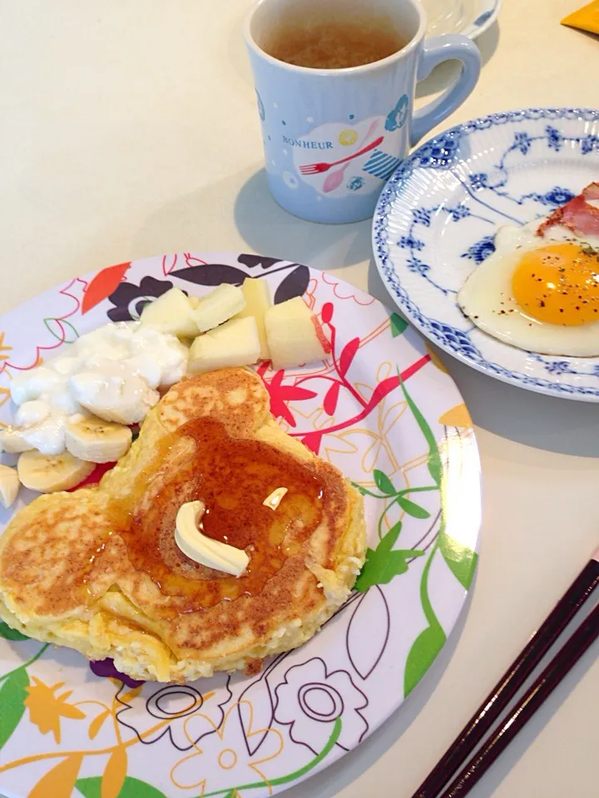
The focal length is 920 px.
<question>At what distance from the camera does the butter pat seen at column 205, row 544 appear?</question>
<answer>34.1 cm.</answer>
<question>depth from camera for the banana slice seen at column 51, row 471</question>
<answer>38.2 cm.</answer>
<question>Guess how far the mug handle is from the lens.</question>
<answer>43.3 cm.</answer>
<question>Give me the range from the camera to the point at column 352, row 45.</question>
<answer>43.8 cm.</answer>
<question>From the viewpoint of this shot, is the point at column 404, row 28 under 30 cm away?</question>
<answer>No.</answer>
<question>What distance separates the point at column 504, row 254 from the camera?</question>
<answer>42.1 cm.</answer>
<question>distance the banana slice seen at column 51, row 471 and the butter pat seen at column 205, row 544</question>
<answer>8.3 cm.</answer>
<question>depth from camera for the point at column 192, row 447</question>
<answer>37.5 cm.</answer>
